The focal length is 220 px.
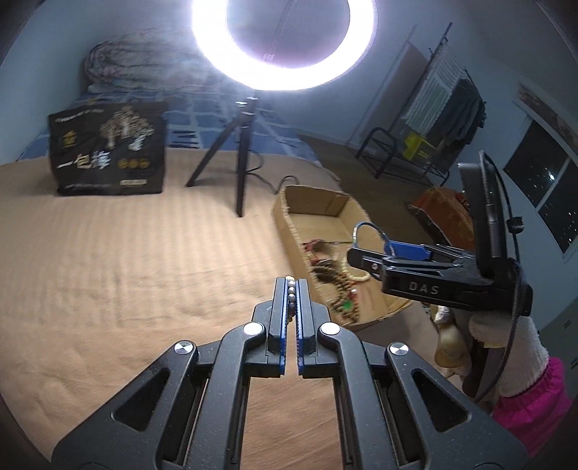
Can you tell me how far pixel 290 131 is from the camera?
0.854 meters

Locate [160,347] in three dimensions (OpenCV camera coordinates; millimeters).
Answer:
(-144, 133, 193)

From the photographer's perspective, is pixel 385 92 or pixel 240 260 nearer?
pixel 240 260

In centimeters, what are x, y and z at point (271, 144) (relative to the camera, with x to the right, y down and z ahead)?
(-5.9, -26.6, 67.6)

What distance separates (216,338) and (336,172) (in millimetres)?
1491

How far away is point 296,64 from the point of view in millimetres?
266

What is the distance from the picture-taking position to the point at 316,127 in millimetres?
1867

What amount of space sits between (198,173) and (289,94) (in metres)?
1.511

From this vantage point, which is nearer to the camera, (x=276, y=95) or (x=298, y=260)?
(x=298, y=260)

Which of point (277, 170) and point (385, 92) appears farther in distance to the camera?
point (385, 92)

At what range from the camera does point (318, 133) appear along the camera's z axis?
1931 millimetres

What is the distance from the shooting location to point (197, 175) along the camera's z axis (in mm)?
390

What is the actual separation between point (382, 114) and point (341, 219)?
2.048 meters

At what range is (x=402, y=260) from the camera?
16.2 centimetres

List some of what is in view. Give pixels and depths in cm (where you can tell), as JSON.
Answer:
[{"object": "bangle", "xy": [365, 226]}, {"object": "tan blanket", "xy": [126, 271], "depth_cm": 23.3}, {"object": "pearl necklace", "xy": [290, 289]}]

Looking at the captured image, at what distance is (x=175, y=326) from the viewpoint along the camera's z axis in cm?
21.8

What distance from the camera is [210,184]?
41.9 centimetres

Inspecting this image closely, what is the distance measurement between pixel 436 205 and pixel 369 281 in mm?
1409
